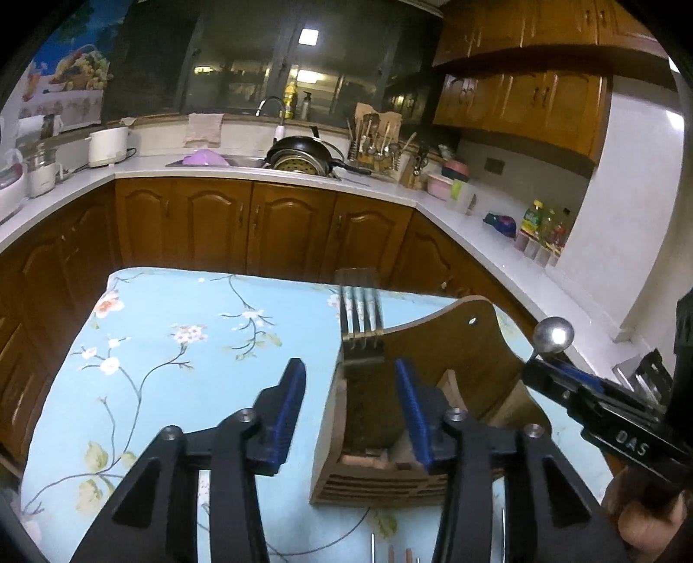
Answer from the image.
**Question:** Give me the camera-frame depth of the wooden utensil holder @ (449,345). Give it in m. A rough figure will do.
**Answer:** 0.13 m

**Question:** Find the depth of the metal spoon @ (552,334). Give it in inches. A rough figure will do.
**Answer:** 5 in

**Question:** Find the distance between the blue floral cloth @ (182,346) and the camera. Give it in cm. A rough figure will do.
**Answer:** 25 cm

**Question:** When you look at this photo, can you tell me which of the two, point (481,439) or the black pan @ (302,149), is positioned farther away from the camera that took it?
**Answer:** the black pan @ (302,149)

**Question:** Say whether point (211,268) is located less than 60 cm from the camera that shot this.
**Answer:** no

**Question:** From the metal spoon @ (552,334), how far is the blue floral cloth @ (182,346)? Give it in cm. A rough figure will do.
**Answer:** 34 cm

